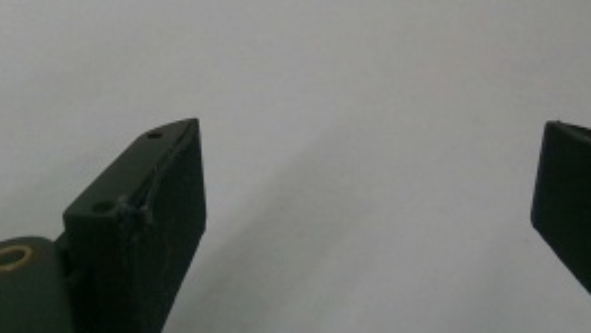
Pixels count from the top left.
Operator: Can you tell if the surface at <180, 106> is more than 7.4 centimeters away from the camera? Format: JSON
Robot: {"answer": true}
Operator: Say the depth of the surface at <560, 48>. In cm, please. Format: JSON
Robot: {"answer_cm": 23.7}
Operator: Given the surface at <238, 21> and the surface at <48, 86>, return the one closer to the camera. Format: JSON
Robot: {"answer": "surface at <48, 86>"}
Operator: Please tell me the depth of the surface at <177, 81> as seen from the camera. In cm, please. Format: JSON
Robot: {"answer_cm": 16.8}
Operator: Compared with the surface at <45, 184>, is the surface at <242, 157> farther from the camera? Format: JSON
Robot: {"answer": true}
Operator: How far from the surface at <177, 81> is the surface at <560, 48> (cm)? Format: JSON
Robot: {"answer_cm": 19.1}
